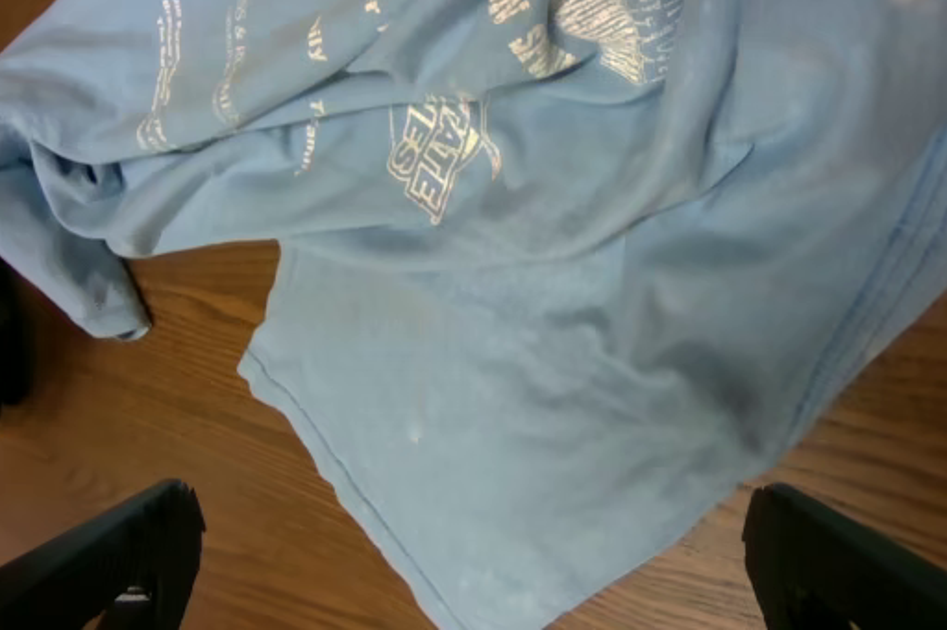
Query: Teleop check — nudging the hand 3.5 inches forward, would it still be short of the cloth at [622, 183]? Write 1 for yes and 0 for no.
Result: 1
Query: For alignment with the cloth at [622, 183], is a rightward move of the end effector required? Write 1 for yes and 0 for no.
Result: 1
